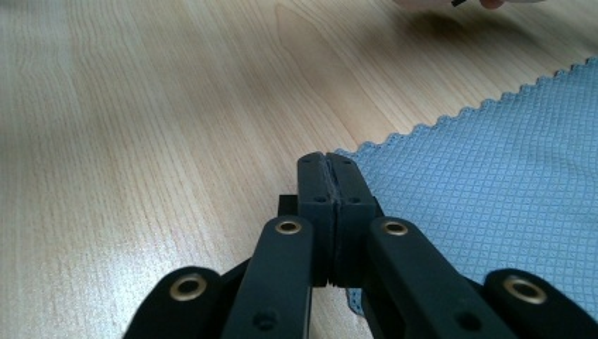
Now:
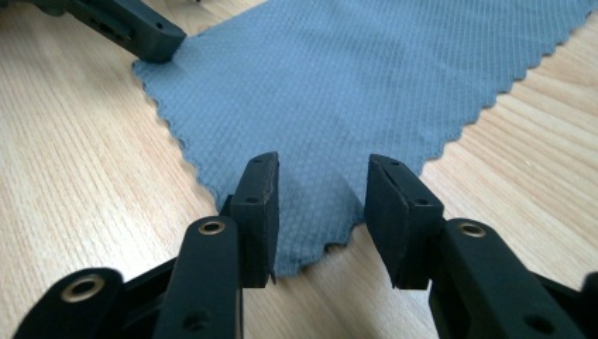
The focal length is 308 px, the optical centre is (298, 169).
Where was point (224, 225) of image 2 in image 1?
on the gripper
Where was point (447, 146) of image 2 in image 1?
out of view
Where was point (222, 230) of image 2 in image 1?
on the gripper
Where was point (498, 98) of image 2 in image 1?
out of view
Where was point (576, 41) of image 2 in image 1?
out of view
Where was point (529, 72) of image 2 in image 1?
out of view
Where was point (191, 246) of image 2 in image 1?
on the gripper
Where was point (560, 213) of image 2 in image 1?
out of view
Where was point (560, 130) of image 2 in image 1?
out of view
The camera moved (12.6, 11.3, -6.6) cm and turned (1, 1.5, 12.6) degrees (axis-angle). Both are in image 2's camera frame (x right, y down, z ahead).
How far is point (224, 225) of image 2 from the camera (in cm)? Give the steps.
In image 1: it moves with the camera, so can't triangulate
Depth by eye ≈ 6.8 cm
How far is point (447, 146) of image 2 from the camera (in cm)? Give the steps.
In image 1: out of view, so can't triangulate
Depth by eye ≈ 12.6 cm
